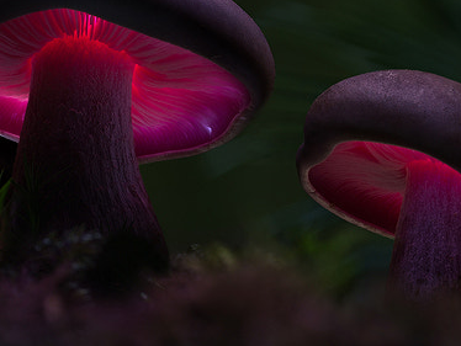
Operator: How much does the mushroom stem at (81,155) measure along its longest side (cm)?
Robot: ~4.4 centimeters
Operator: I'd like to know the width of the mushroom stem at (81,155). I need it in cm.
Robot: ~2.3 centimeters
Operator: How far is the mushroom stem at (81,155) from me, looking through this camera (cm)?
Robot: ~15.4 centimeters
